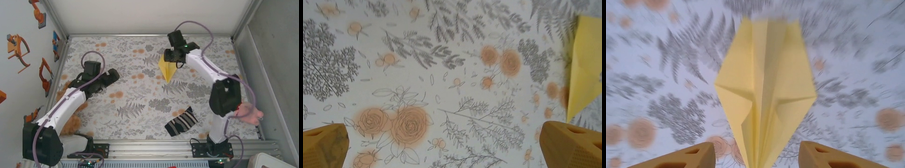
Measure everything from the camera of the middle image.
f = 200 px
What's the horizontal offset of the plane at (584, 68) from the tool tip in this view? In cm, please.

My estimate is 25.3 centimeters to the right.

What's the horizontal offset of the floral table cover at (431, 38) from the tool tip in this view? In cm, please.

My estimate is 1.3 centimeters to the left.

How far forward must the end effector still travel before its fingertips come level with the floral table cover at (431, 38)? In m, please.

Close to 0.159 meters.

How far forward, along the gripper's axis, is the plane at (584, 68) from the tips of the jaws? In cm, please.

23.9 centimeters from the fingertips.

